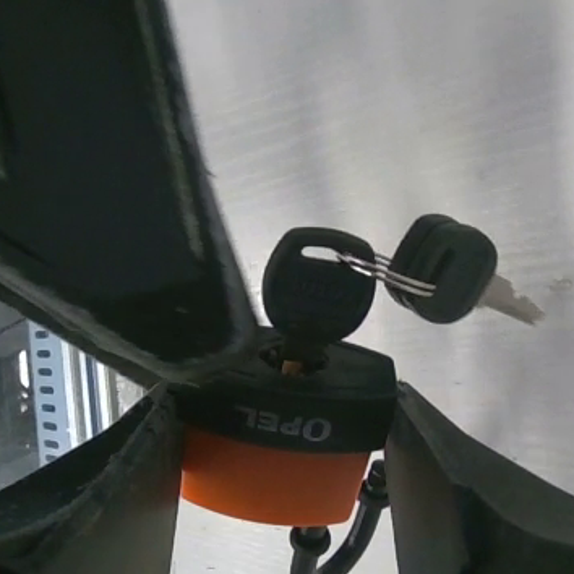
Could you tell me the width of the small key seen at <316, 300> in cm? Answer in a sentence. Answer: The width of the small key seen at <316, 300> is 2.2 cm.
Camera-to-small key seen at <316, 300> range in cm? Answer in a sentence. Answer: In camera coordinates, the small key seen at <316, 300> has a depth of 12.8 cm.
